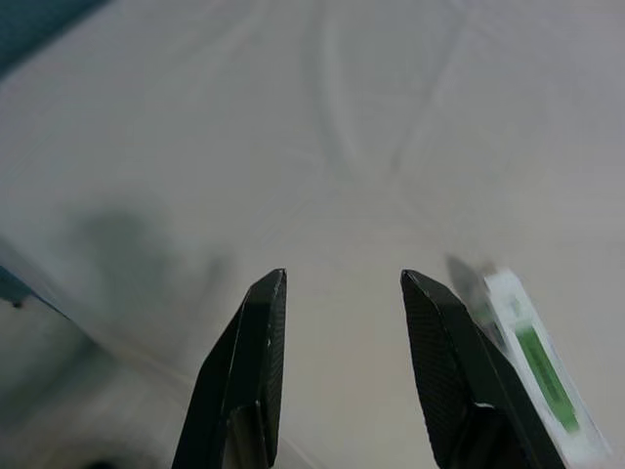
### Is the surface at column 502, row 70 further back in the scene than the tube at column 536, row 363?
Yes.

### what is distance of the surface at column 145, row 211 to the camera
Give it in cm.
Approx. 34.5 cm.

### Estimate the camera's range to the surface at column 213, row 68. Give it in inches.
Approx. 17.2 in.

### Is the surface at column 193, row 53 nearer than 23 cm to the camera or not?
No.

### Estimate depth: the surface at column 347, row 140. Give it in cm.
Approx. 39.6 cm.

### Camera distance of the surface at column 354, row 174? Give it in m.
Approx. 0.374 m.

